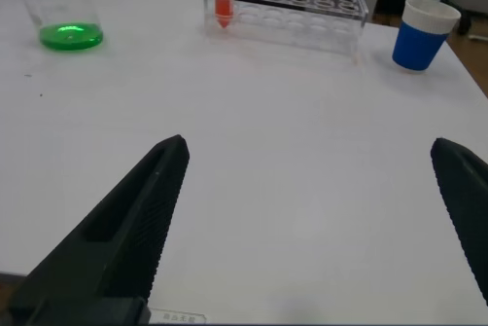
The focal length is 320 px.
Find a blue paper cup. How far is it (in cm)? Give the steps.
Pixel: (430, 18)
Endpoints: (399, 29), (445, 40)
Size in pixels = √((445 - 399)² + (40 - 29)²) = 47 px
True size ≈ 6.6 cm
Distance = focal length × true size / size in pixels = 320 × 6.6 / 47 = 44.9 cm
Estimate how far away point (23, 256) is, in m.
0.218
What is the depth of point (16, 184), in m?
0.258
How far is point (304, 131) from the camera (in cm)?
35.8
